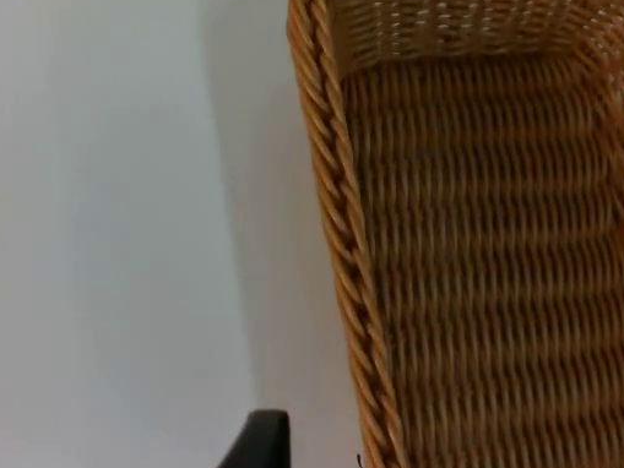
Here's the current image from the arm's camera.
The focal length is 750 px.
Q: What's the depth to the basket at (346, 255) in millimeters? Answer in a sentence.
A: The depth is 255 mm.
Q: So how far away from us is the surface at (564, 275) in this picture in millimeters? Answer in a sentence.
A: I'd say 331 mm.
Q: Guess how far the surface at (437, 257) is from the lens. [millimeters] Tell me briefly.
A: 321 mm from the camera.
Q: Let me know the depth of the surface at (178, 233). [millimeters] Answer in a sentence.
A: The camera is 313 mm from the surface at (178, 233).
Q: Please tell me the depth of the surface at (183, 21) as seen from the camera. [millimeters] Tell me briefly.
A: 342 mm, roughly.
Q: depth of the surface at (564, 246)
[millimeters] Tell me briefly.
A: Looks like 335 mm.
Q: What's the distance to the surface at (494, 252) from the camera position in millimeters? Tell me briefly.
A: Depth: 327 mm.
